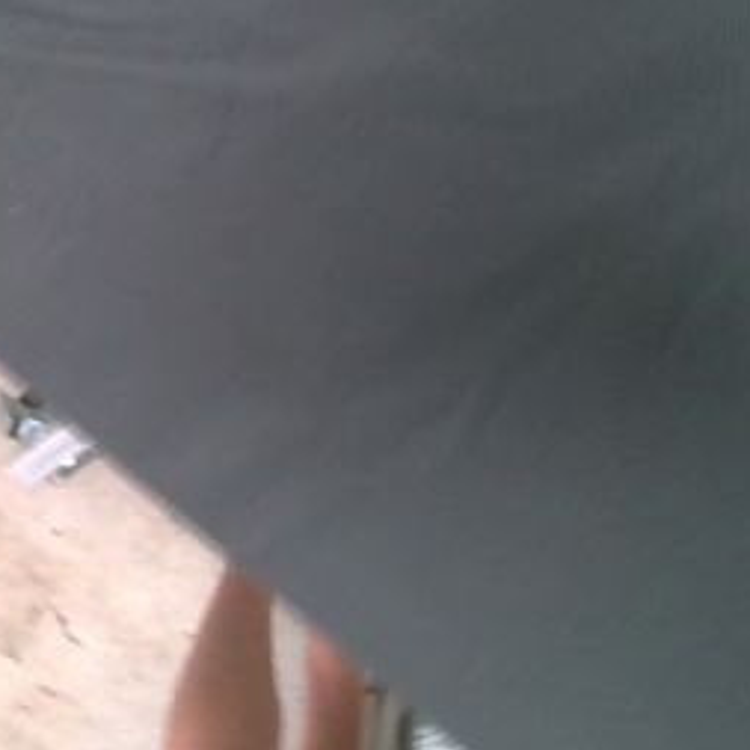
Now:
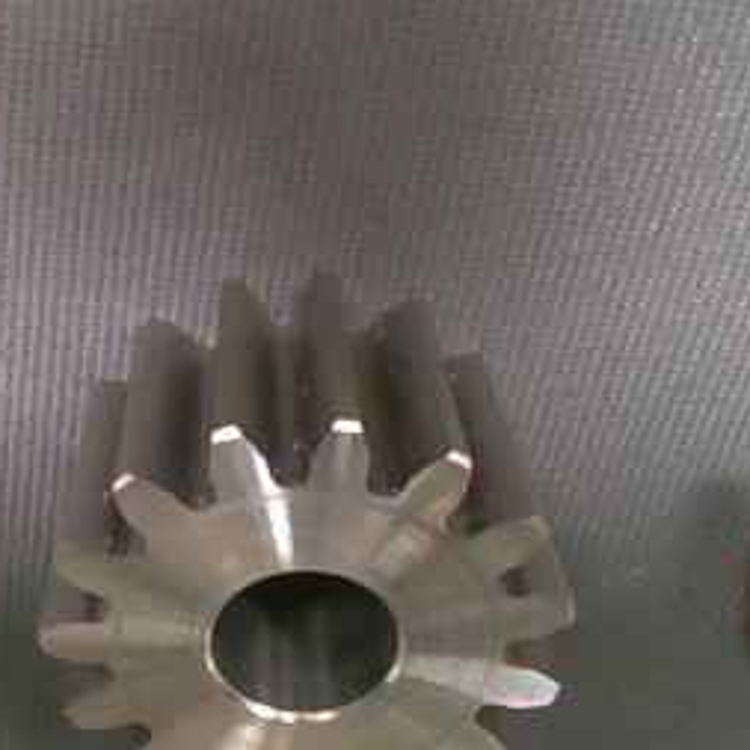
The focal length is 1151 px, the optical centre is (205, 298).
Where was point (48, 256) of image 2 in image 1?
out of view
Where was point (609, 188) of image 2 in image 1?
out of view
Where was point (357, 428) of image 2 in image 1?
out of view
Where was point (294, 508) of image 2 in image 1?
out of view
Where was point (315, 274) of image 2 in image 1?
out of view
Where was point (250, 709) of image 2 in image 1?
out of view
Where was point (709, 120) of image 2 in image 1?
out of view
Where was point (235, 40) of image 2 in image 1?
out of view
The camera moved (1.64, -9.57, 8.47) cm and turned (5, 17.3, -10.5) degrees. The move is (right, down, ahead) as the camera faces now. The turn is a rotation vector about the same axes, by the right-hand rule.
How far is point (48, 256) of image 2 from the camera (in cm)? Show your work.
In image 1: out of view, so can't triangulate
Depth by eye ≈ 10.3 cm
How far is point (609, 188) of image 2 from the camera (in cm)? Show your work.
In image 1: out of view, so can't triangulate
Depth by eye ≈ 9.9 cm
